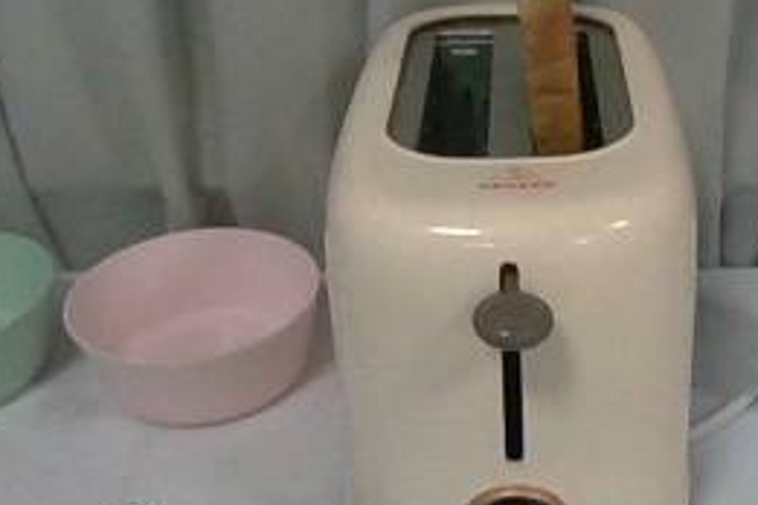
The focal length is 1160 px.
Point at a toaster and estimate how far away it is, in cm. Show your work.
Pixel: (509, 285)
Opposite edges: (329, 294), (692, 294)
Size in the image = 692 - 329 = 363 px
True size ≈ 12.1 cm
Distance from the camera = focal length · true size / size in the image = 1160 · 12.1 / 363 = 38.7 cm
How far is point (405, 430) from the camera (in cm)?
39.2
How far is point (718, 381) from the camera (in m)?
0.54
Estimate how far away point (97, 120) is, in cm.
57.2
